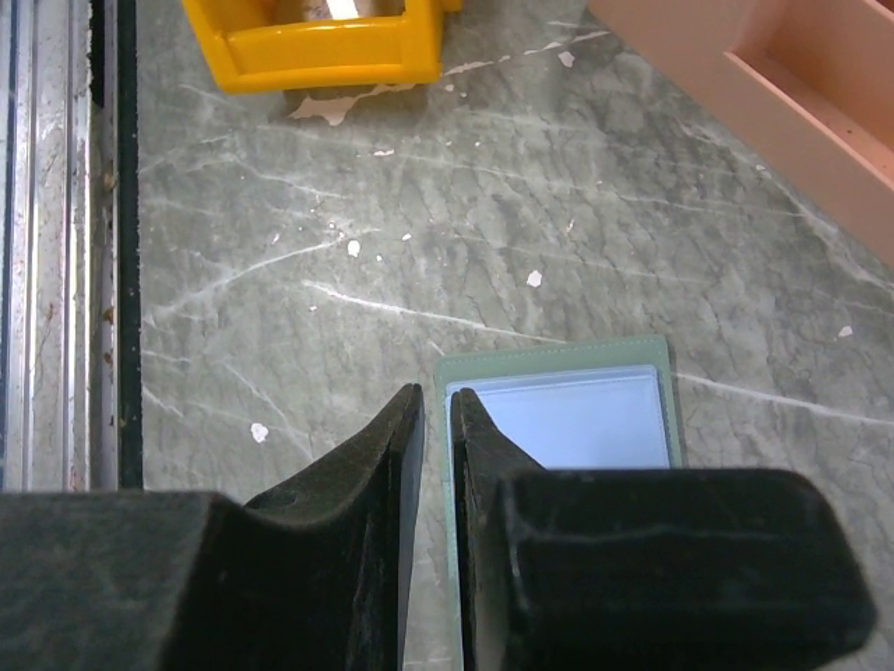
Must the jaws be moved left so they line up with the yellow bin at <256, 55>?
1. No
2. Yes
2
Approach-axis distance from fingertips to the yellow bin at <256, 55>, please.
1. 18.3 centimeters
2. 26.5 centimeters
1
